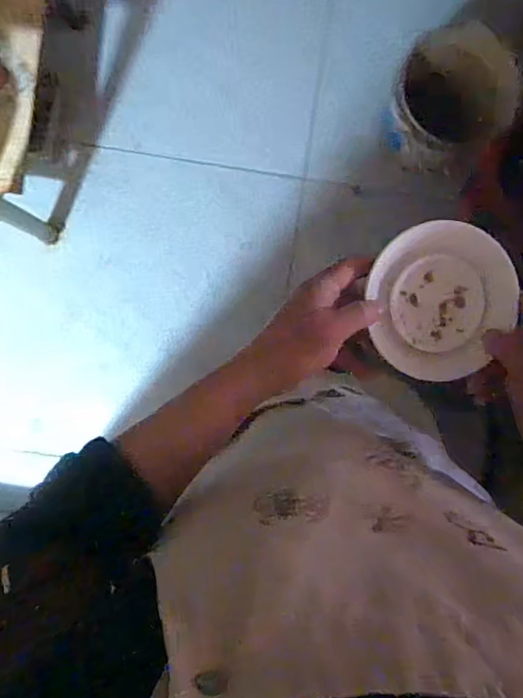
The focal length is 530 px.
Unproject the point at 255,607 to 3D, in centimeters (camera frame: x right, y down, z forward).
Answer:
(-0.3, 11.7, 24.0)

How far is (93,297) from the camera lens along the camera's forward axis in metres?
1.46

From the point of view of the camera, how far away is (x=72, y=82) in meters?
1.31

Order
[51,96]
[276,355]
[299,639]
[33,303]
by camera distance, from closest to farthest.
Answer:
[299,639]
[276,355]
[51,96]
[33,303]

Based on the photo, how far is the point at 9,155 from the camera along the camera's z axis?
1126mm

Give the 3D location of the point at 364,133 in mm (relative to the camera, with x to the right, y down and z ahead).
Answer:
(251, -525, 1276)

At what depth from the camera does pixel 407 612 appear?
0.834 ft

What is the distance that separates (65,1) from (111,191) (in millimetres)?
438

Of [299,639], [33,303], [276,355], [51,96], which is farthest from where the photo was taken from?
[33,303]

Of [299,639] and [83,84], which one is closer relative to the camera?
[299,639]

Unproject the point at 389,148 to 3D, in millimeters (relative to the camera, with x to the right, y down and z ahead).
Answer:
(308, -482, 1263)

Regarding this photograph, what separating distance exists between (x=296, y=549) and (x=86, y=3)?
55.97 inches

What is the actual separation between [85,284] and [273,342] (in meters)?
1.14

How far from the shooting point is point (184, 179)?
54.29 inches

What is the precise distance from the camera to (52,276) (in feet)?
4.71

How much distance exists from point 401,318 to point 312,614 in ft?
1.00

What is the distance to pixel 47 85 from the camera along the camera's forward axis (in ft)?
4.24

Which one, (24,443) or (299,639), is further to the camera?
(24,443)

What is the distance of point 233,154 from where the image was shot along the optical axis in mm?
1376

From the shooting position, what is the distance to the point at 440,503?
35.6cm

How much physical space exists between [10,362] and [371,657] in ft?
4.74

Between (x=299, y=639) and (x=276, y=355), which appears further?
(x=276, y=355)

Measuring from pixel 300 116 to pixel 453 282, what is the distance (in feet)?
3.25
